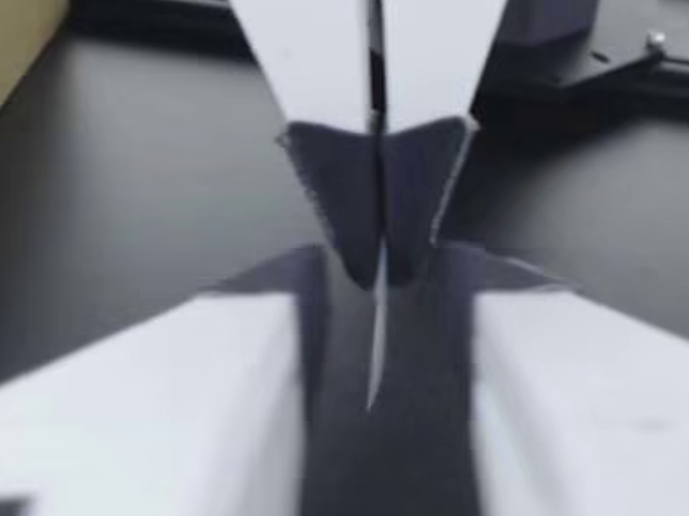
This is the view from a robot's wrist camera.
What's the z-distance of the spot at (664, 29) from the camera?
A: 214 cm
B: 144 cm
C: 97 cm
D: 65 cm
D
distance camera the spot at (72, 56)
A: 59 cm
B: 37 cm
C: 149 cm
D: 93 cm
A
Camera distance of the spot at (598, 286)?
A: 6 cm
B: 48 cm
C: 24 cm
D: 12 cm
B
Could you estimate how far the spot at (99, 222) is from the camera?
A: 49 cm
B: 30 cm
A
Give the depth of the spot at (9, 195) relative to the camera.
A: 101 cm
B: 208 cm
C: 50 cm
C
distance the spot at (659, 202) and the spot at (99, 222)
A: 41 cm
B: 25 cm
B
